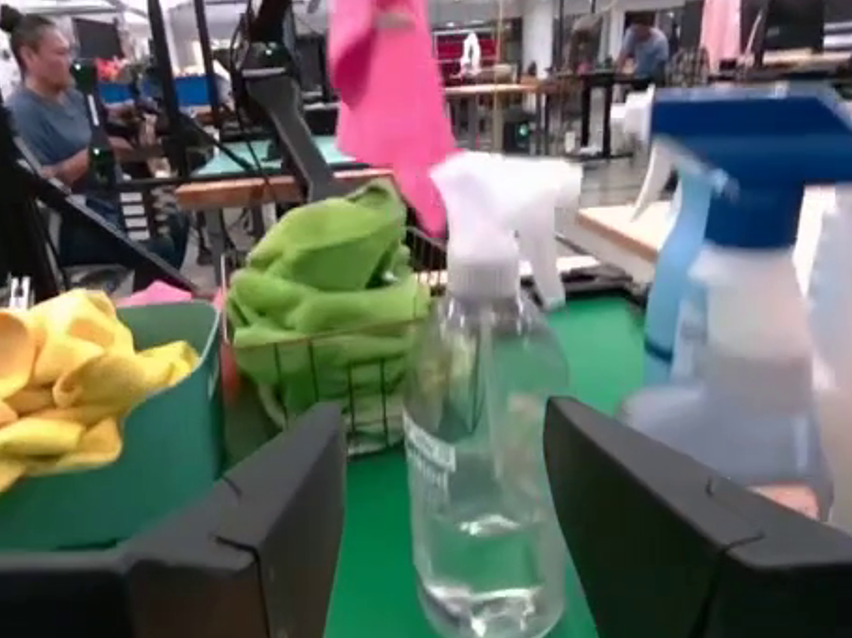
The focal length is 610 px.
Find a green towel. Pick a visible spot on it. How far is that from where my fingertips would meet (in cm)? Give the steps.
Where the fingertips would meet: pixel (441, 436), depth ≈ 10.9 cm
Green towel: pixel (330, 298), depth ≈ 43.9 cm
Ahead = object depth − fingertip depth = 43.9 − 10.9 = 33.0 cm
Right of the fingertips ≈ -4.8 cm
Down from the fingertips ≈ -4.3 cm
Distance = √(ahead² + right² + down²) = √(33.0² + (-4.8)² + (-4.3)²) = 33.6 cm
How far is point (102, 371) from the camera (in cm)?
38.6
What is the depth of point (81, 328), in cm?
39.2
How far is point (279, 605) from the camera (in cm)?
6.5
